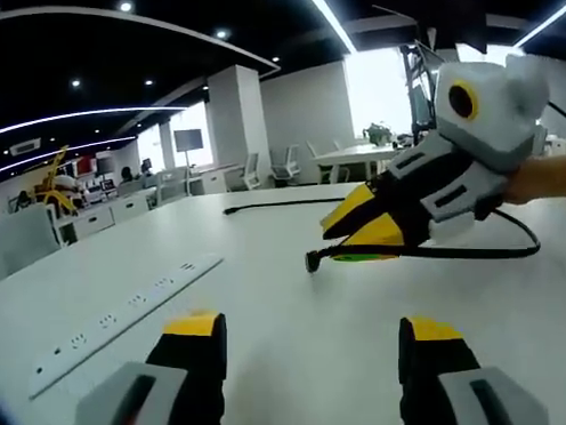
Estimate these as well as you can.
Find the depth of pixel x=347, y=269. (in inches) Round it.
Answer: 9 inches or so.
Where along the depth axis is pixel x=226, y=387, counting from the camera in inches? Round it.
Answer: The depth is 5 inches.
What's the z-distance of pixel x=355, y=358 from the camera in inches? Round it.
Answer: Maybe 5 inches.
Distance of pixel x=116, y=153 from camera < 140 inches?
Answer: No
